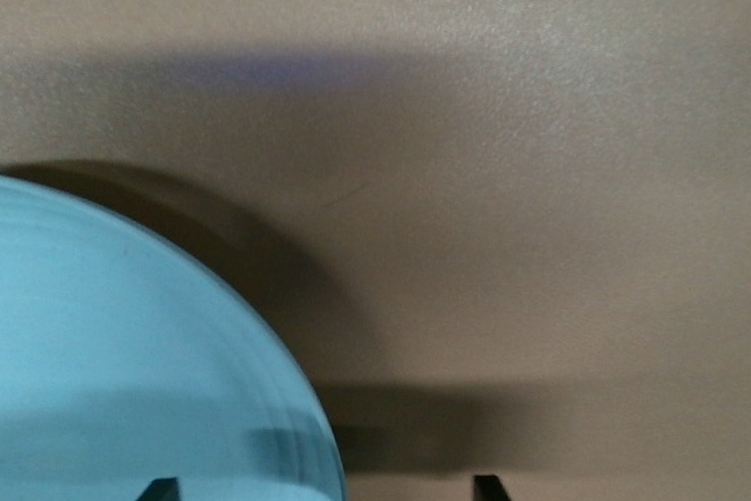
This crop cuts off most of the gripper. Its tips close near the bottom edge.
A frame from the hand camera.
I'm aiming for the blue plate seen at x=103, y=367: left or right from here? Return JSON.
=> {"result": "left"}
